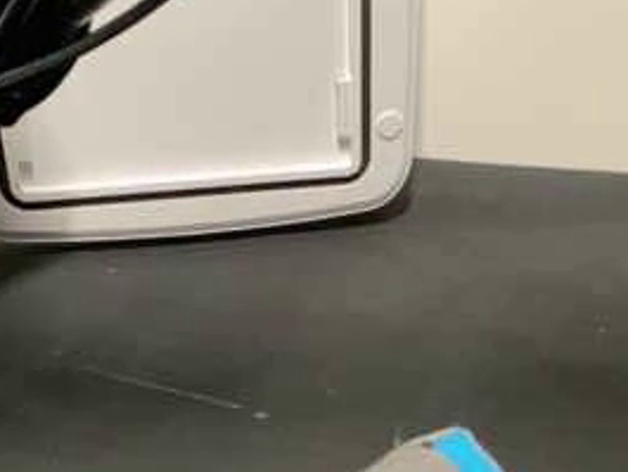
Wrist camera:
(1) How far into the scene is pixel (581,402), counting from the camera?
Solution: About 44.4 centimeters.
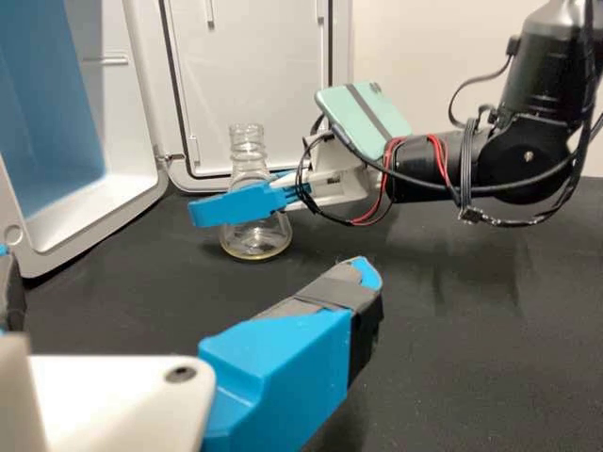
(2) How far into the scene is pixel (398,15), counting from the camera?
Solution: About 62.9 centimeters.
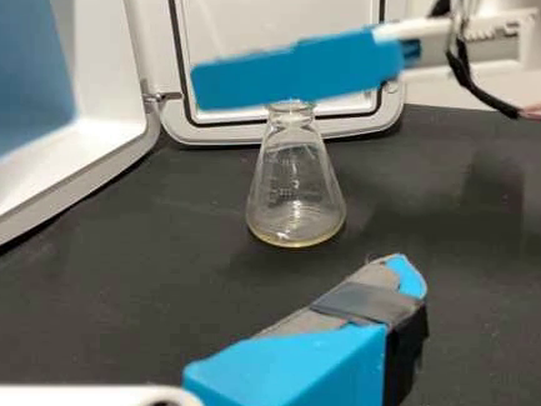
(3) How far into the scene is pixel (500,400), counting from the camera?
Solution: About 28.2 centimeters.
